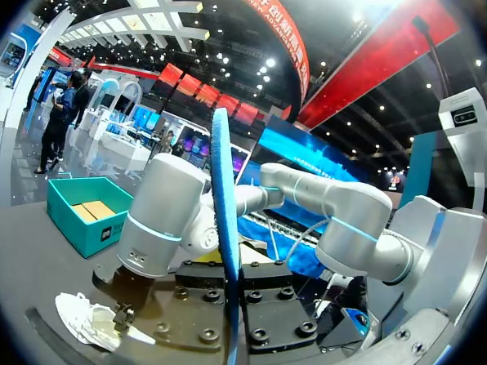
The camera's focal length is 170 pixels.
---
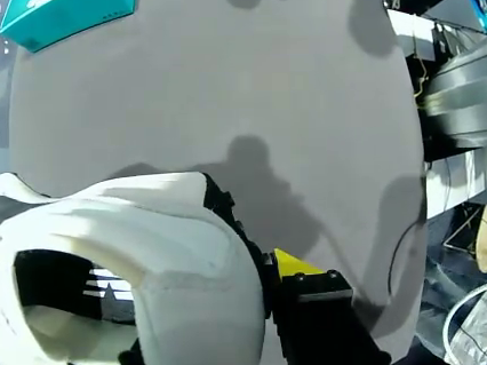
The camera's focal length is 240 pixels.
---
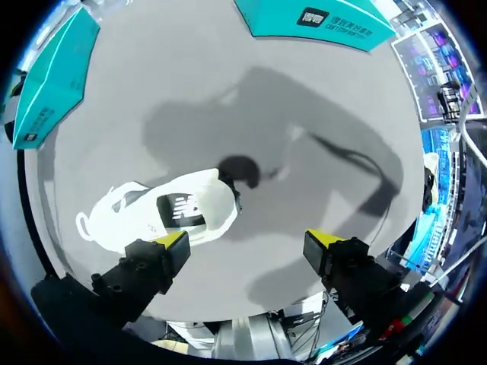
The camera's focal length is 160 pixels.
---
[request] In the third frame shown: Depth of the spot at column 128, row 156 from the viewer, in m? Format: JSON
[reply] {"answer_m": 0.2}
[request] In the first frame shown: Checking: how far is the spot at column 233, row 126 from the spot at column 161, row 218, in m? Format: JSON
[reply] {"answer_m": 6.7}
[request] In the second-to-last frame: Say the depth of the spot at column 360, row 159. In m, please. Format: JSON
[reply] {"answer_m": 0.4}
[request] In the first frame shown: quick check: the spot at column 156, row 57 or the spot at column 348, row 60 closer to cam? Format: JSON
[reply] {"answer": "spot at column 348, row 60"}
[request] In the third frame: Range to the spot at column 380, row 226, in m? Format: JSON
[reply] {"answer_m": 0.3}
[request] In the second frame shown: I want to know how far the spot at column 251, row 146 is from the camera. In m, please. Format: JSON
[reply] {"answer_m": 0.4}
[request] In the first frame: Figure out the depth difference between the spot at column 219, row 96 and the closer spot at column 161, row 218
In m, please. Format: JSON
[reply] {"answer_m": 6.2}
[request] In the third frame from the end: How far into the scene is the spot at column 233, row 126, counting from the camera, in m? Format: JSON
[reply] {"answer_m": 6.5}
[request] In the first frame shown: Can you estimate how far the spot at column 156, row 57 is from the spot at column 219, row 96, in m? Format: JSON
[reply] {"answer_m": 3.5}
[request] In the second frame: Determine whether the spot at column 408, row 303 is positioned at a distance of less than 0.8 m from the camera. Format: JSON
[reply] {"answer": true}
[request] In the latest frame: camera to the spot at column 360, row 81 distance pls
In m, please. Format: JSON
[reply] {"answer_m": 0.3}
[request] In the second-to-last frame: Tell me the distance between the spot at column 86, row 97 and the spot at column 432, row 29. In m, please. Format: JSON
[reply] {"answer_m": 1.3}
